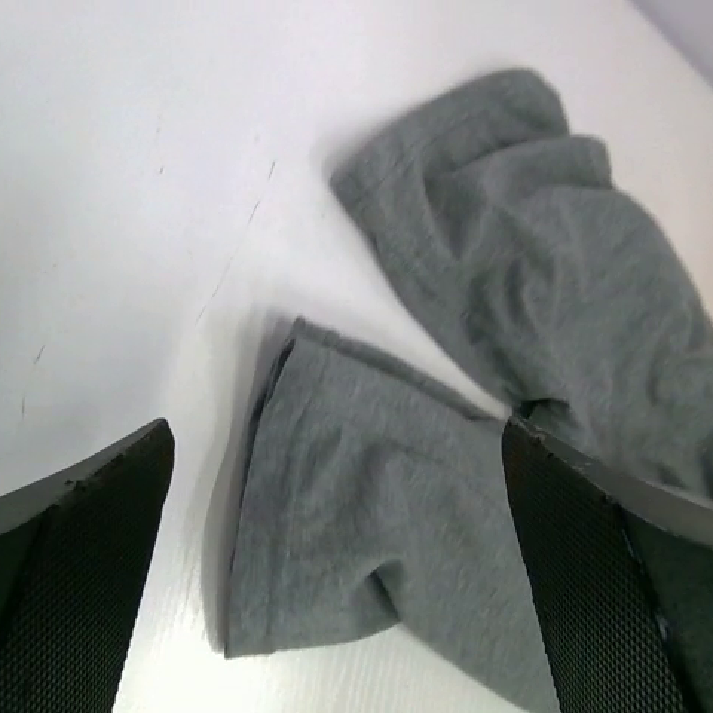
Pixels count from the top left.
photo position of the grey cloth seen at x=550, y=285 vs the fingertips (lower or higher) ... Higher
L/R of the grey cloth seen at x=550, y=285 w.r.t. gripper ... Right
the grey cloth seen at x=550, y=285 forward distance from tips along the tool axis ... 0.149 m
